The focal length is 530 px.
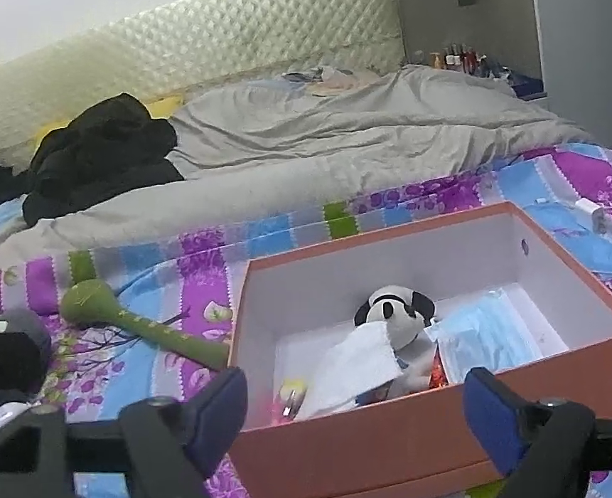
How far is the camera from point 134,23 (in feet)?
6.382

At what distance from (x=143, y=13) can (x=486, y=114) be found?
4.879 ft

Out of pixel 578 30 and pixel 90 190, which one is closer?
pixel 90 190

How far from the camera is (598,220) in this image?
705 millimetres

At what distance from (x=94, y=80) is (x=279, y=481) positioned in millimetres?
2024

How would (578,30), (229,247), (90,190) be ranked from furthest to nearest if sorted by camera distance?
(578,30), (90,190), (229,247)

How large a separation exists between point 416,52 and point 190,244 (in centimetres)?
167.7

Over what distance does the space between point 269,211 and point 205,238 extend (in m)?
0.122

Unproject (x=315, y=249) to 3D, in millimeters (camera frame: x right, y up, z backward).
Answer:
(11, 0, -633)

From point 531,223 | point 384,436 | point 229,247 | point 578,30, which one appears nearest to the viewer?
point 384,436

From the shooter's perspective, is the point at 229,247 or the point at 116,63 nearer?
the point at 229,247

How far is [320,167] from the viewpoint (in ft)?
3.211

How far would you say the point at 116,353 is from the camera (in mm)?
738

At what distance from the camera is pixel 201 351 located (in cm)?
66.2

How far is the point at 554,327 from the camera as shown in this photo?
1.782ft

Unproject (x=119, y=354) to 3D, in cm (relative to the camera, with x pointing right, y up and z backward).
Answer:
(-27.7, -15.3, -73.3)

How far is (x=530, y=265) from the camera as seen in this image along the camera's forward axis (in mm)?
583

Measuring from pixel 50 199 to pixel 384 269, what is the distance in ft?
3.138

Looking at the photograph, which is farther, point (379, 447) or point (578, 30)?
point (578, 30)

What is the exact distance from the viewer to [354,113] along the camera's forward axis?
1209 mm

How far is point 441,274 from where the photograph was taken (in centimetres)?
64.8

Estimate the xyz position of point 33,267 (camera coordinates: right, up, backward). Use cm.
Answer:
(-51.7, -3.4, -90.4)

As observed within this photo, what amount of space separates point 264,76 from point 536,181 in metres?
1.478
